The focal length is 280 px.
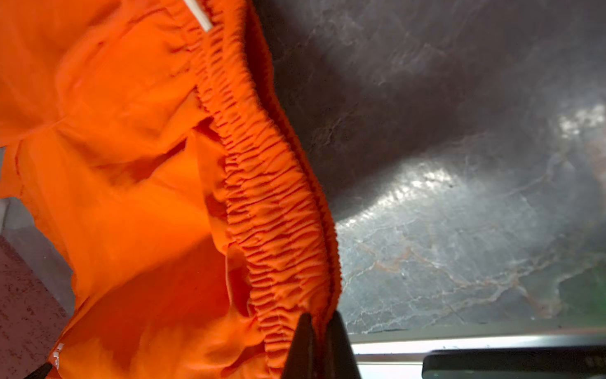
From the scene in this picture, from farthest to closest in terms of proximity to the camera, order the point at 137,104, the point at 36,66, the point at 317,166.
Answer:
the point at 36,66, the point at 137,104, the point at 317,166

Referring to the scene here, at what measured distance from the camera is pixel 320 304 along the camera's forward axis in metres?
0.094

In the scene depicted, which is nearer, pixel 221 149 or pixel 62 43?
pixel 221 149

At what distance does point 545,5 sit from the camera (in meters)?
0.082

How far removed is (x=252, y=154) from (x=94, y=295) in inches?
12.24

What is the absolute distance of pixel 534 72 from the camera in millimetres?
91

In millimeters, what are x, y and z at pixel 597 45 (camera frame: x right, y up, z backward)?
(93, 43, -81)

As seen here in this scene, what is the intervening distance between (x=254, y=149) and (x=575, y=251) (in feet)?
0.452

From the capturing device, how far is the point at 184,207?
7.72 inches

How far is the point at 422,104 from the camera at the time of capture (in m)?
0.113

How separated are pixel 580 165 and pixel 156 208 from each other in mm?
238

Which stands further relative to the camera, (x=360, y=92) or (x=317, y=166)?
(x=317, y=166)

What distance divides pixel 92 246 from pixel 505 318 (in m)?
0.355

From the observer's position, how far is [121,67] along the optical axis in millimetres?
176

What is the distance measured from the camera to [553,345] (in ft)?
0.405

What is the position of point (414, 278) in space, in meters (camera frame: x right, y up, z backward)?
(0.063, -0.046, -0.155)

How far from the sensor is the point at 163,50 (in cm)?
15.5

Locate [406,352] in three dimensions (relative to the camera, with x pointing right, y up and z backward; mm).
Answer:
(68, -99, -186)

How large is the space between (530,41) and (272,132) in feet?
0.315

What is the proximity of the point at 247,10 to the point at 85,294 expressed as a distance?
0.359 meters

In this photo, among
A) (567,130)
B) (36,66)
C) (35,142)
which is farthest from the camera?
(35,142)

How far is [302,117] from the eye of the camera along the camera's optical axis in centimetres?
14.3

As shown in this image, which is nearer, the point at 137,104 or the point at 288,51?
the point at 288,51
